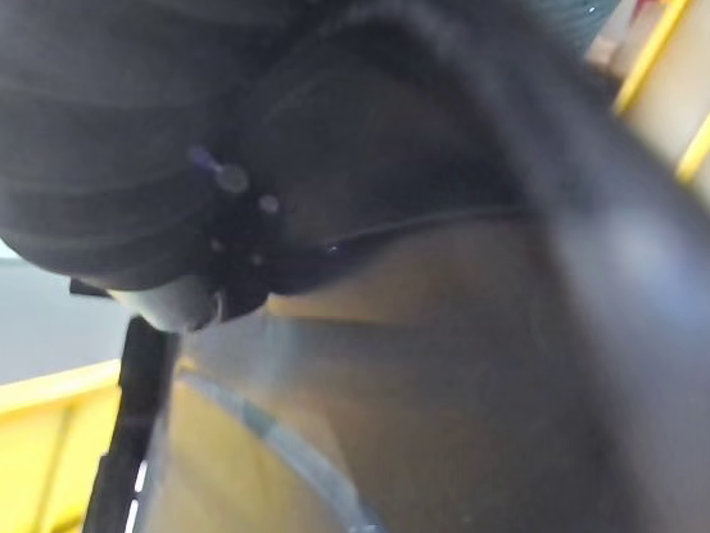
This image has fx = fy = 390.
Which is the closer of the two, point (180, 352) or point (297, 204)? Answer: point (297, 204)
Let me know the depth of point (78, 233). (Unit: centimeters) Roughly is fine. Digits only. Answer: 6
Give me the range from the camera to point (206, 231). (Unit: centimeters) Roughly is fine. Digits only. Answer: 7
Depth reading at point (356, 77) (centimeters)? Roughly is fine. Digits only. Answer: 6
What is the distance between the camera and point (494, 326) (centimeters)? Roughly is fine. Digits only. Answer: 7
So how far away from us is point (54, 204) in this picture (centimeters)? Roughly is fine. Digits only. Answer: 5
